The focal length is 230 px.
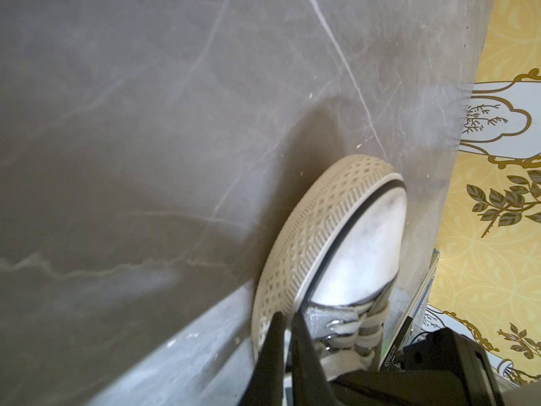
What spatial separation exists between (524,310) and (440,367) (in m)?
0.590

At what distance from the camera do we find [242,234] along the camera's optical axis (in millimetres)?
99

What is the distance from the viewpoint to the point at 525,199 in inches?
16.14

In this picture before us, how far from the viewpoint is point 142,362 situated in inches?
3.28

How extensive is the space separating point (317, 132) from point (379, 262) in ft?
0.216

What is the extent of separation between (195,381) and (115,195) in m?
0.084

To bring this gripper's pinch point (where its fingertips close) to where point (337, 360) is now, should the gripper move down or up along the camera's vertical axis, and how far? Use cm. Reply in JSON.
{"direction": "down", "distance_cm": 2.6}

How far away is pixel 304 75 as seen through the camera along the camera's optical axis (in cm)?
9.9

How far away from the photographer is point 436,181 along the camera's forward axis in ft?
1.086

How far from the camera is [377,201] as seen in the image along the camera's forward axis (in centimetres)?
8.9

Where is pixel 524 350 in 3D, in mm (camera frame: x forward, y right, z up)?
(502, 598, -325)

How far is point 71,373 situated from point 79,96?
71 millimetres

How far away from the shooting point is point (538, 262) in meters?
0.428

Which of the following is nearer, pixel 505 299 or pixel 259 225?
pixel 259 225

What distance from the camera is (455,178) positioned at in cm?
48.5

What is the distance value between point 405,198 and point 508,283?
624mm

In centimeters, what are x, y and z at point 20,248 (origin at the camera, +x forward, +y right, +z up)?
(5.6, -5.7, -1.0)

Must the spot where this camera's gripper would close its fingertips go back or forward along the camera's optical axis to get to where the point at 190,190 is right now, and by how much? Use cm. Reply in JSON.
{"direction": "back", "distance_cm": 1.8}

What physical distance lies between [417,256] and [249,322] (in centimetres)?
37.0

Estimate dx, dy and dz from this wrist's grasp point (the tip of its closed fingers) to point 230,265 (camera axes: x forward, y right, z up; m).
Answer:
(0.002, -0.023, 0.023)

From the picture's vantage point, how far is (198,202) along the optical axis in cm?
8.2

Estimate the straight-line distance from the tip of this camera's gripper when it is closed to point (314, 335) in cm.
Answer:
1.6

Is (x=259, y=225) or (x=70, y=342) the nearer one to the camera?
(x=70, y=342)

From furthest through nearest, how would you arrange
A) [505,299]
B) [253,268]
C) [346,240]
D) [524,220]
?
[505,299]
[524,220]
[253,268]
[346,240]

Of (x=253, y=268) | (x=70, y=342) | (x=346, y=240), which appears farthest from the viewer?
(x=253, y=268)

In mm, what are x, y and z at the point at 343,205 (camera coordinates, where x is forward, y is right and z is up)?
(88, 29, -1)

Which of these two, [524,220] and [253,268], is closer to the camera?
[253,268]
